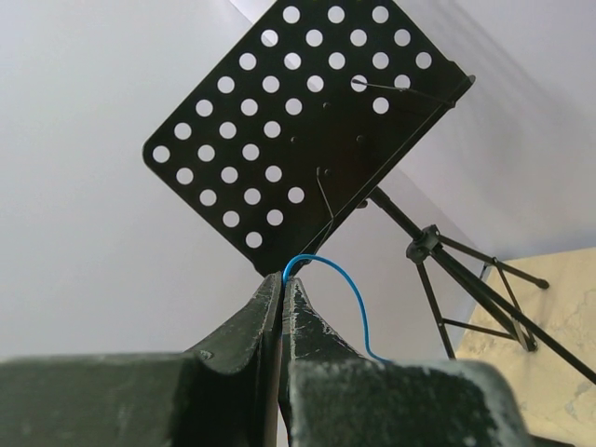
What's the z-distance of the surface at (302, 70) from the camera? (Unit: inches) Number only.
19.4

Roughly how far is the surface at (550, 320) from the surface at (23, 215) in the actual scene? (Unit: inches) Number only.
35.3

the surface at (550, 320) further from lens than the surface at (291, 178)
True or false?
true

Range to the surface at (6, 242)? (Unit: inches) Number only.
21.1

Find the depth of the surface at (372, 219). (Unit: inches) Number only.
32.2

